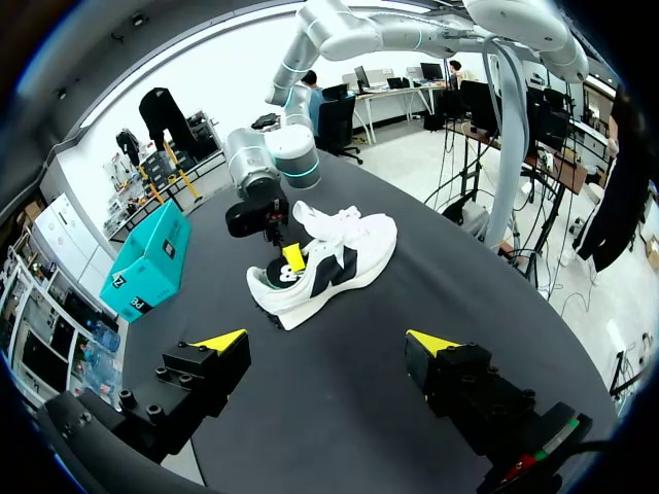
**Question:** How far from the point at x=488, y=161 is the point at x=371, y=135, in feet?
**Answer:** I get 6.2 ft.

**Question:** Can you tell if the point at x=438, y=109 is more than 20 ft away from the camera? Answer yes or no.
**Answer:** no

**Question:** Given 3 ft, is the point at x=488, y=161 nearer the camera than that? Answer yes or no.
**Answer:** no

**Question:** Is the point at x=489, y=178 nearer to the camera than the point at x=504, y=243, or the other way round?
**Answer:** The point at x=504, y=243, I think.

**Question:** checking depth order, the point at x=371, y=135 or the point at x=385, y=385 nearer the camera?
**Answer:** The point at x=385, y=385, by the look of it.

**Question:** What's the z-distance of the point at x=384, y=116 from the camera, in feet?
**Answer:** The camera is 11.1 ft from the point at x=384, y=116.

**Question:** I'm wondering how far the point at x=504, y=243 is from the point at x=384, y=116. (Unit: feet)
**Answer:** Around 11.7 ft.

